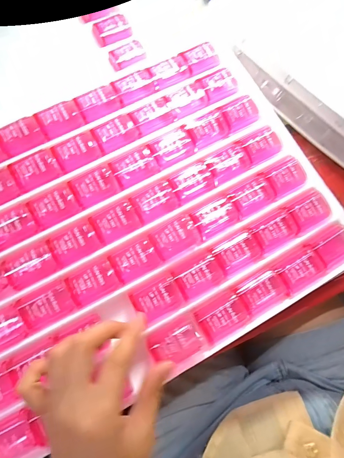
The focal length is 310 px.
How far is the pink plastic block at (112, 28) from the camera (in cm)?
38.8
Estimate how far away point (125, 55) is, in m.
0.371
